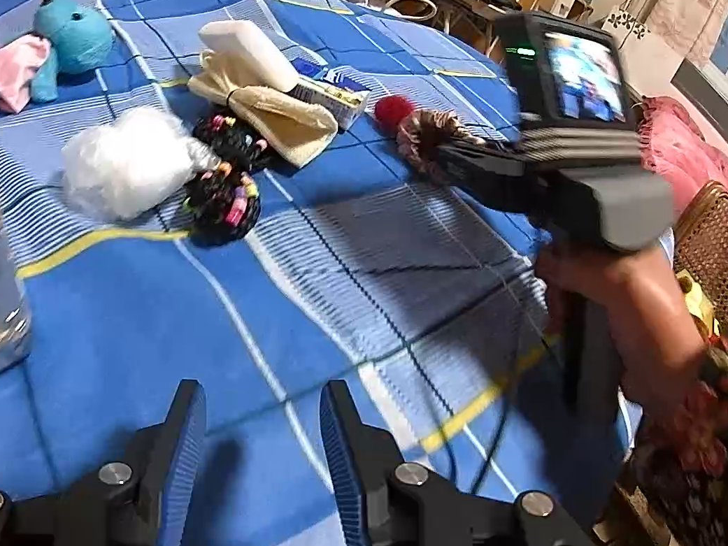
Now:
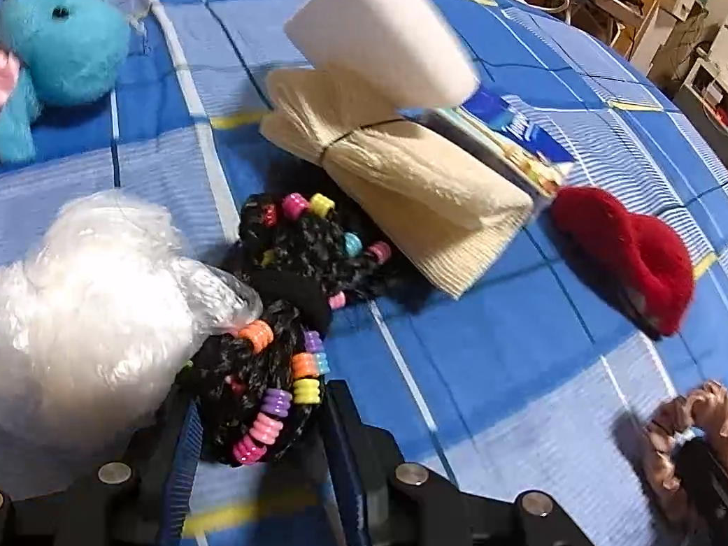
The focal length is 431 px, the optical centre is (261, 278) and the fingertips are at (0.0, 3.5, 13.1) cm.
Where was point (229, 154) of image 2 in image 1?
[172, 97]
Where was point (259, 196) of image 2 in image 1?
[202, 116]
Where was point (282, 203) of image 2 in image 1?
[213, 119]
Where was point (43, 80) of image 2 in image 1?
[64, 55]
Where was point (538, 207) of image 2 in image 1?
[352, 114]
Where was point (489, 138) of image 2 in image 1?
[318, 86]
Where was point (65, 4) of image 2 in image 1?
[78, 11]
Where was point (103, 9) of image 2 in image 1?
[98, 17]
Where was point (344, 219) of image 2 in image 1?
[241, 128]
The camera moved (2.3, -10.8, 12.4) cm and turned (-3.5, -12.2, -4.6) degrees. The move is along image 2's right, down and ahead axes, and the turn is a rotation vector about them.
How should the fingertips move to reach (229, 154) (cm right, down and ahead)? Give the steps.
In image 1: (172, 97)
Lens distortion: too large to triangulate
Depth ~ 18.0 cm
Right of the camera ~ -1.4 cm
Down from the camera ~ -5.4 cm
From the fingertips = (right, down, depth) - fingertips = (-1.4, -5.4, 18.0) - (0.0, 3.5, 13.1) = (-1.4, -8.9, 4.9) cm
Is that point where the fingertips would close? no
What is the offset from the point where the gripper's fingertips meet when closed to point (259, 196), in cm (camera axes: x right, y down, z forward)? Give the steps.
In image 1: (202, 116)
Lens distortion: too large to triangulate
Depth ~ 14.5 cm
Right of the camera = (x - centre x) * depth / focal length = (259 - 261) * 14.5 / 431 = -0.1 cm
Down from the camera = (y - centre y) * depth / focal length = (196 - 278) * 14.5 / 431 = -2.8 cm
From the fingertips = (right, down, depth) - fingertips = (-0.1, -2.8, 14.5) - (0.0, 3.5, 13.1) = (-0.1, -6.3, 1.4) cm
Is that point where the fingertips would close? no
